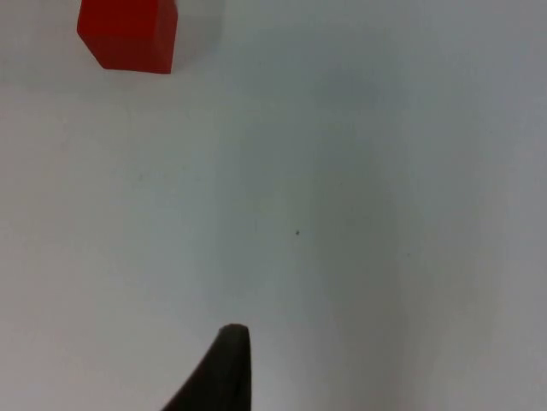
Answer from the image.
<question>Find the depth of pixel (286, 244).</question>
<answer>Close to 13.6 inches.</answer>
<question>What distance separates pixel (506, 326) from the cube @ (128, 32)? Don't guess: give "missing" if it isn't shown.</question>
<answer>About 11.7 inches, straight-line.</answer>
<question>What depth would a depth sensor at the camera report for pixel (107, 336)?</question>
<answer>13.2 inches, roughly.</answer>
